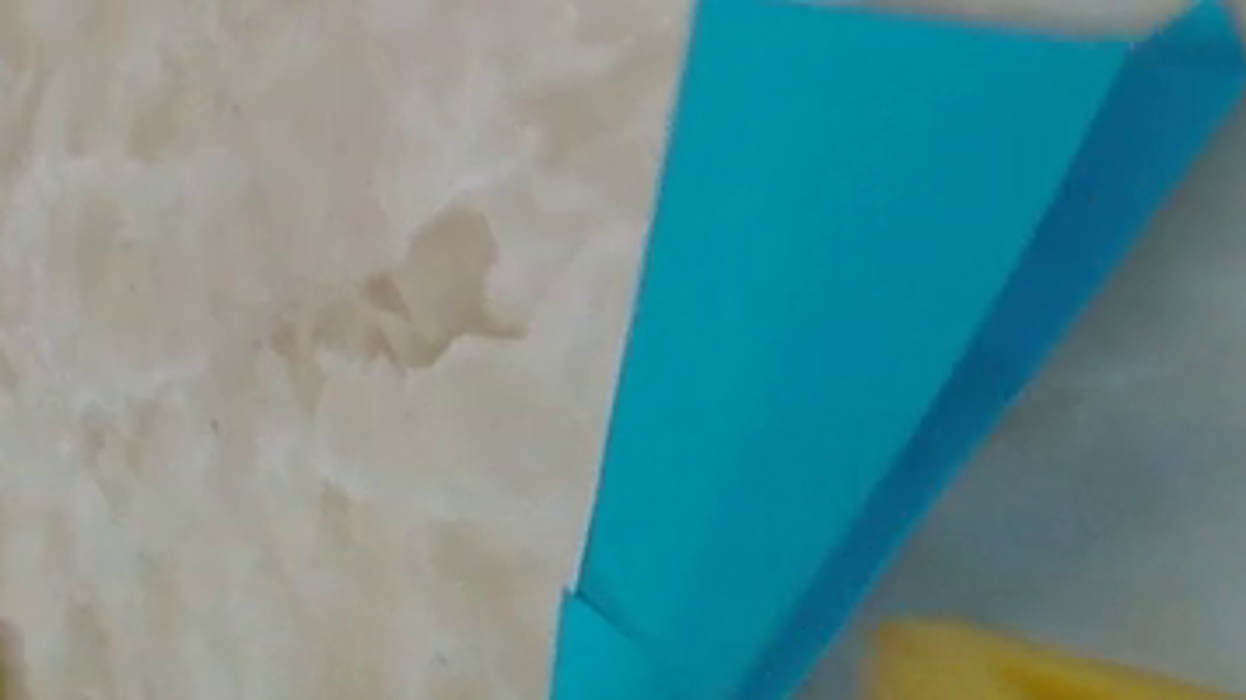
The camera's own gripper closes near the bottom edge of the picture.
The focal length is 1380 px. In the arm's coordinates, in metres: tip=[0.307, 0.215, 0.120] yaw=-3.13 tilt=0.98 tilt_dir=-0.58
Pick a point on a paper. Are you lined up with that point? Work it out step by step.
Paper: pixel (901, 197)
Where the gripper would land if it went straight down: (1158, 477)
Gap right in the picture ≈ -0.031 m
Gap up in the picture ≈ 0.034 m
Picture right, in the arm's axes = (cos(yaw), sin(yaw)) = (cos(-3.13), sin(-3.13)) = (-1.000, -0.012)
Picture up, in the arm's axes = (-sin(yaw), cos(yaw)) = (0.012, -1.000)
Move = gap right × picture right + gap up × picture up = -0.031 × (-1.000, -0.012) + 0.034 × (0.012, -1.000) = (0.031, -0.034) m
New position = tip + move = (0.307, 0.215) + (0.031, -0.034) = (0.338, 0.181) m
Distance to move = √(0.031² + (-0.034)²) = 0.046 m
Lined up (within 0.02 m)? 0.046 ≥ 0.02, so no
